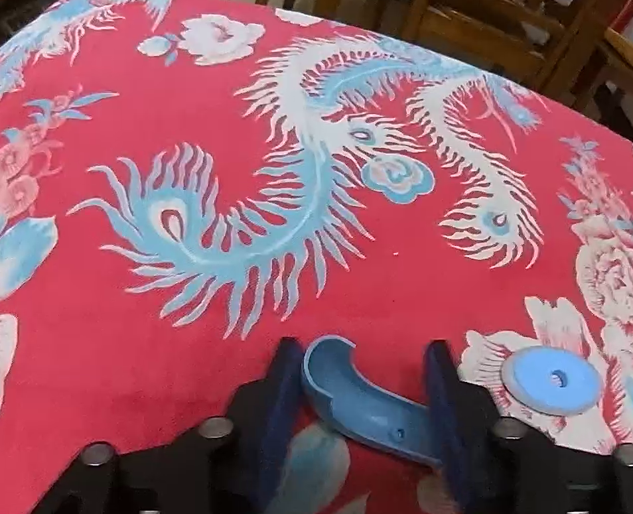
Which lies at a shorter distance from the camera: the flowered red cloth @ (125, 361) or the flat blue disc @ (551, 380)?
The flowered red cloth, I think.

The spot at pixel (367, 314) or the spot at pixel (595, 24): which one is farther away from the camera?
The spot at pixel (595, 24) is more distant.

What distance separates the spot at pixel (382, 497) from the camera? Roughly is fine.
Around 11 centimeters.

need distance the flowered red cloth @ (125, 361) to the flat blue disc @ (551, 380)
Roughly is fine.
Looks like 16 centimeters.

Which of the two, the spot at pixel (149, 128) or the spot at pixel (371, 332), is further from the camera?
The farther one is the spot at pixel (149, 128).

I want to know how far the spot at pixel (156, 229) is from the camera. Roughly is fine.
It's about 15 centimeters away.

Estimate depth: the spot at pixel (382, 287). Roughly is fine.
16 centimeters or so.

